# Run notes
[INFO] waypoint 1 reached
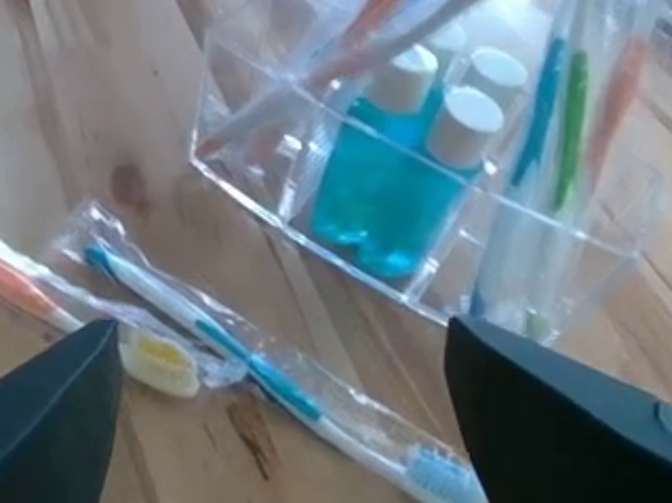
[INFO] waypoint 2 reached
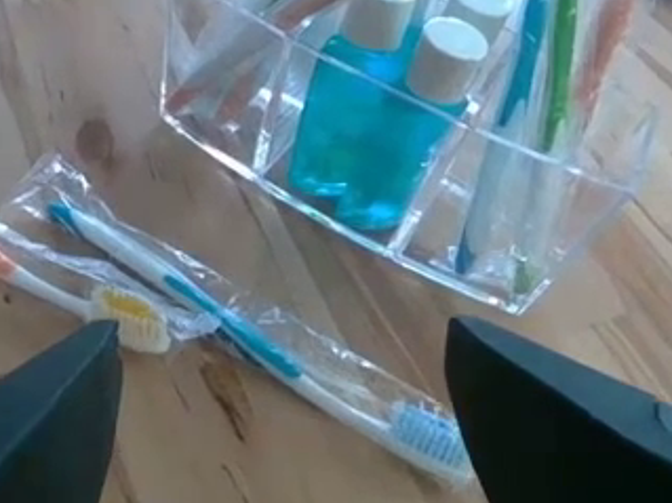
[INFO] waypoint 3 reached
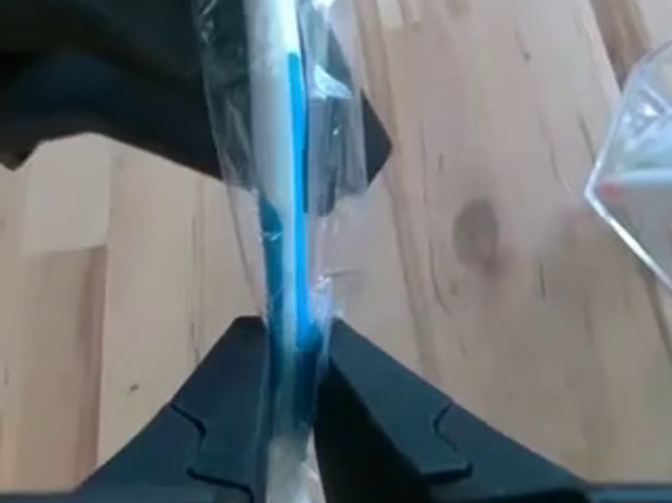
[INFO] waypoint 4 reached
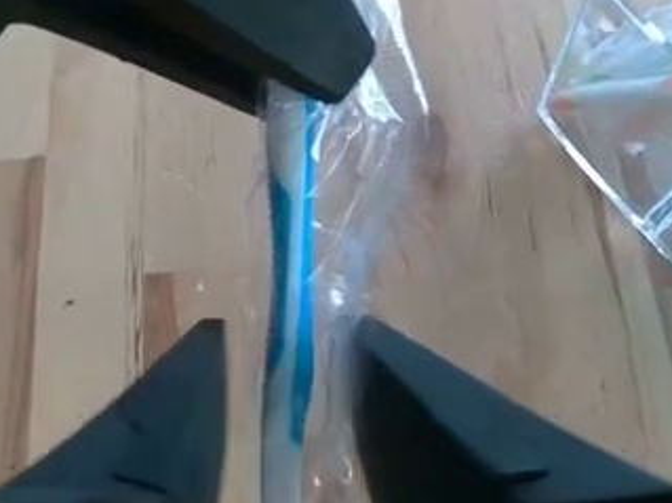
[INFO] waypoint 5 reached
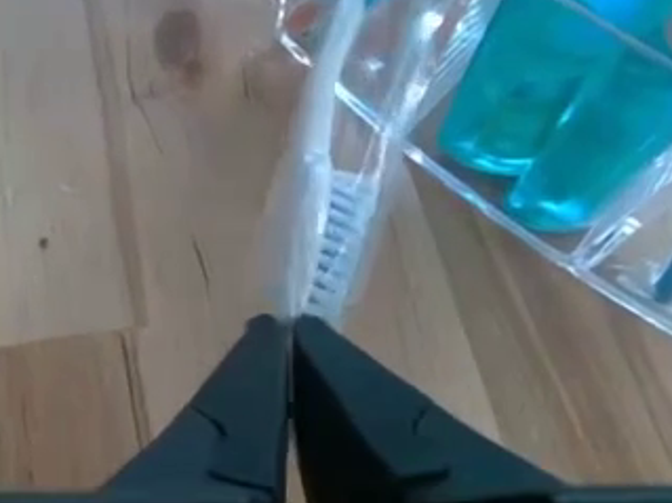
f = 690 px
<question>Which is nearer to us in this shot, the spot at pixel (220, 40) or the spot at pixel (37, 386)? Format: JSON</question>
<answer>{"result": "spot at pixel (37, 386)"}</answer>
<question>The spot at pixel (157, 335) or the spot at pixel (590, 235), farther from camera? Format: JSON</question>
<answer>{"result": "spot at pixel (590, 235)"}</answer>
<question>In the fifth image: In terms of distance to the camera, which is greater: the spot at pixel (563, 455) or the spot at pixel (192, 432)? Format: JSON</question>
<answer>{"result": "spot at pixel (563, 455)"}</answer>
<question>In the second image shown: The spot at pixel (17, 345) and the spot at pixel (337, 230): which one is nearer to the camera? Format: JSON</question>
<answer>{"result": "spot at pixel (17, 345)"}</answer>
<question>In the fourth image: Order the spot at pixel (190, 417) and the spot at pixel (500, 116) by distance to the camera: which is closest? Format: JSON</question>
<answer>{"result": "spot at pixel (190, 417)"}</answer>
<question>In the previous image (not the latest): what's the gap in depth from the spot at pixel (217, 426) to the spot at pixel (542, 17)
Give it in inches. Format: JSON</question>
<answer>{"result_in": 7.4}</answer>
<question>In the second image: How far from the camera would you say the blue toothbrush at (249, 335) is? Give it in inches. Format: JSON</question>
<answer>{"result_in": 9.6}</answer>
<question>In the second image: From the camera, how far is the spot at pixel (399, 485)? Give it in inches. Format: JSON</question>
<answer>{"result_in": 9.1}</answer>
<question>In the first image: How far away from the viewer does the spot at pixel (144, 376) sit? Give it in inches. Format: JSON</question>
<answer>{"result_in": 9.8}</answer>
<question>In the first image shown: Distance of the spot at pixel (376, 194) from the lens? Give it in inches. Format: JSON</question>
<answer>{"result_in": 11.3}</answer>
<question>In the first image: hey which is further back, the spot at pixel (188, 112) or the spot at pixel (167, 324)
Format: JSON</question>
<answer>{"result": "spot at pixel (188, 112)"}</answer>
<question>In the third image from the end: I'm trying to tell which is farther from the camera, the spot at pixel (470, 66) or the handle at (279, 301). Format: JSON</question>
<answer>{"result": "spot at pixel (470, 66)"}</answer>
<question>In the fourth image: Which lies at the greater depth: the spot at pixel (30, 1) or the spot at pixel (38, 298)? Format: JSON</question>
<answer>{"result": "spot at pixel (38, 298)"}</answer>
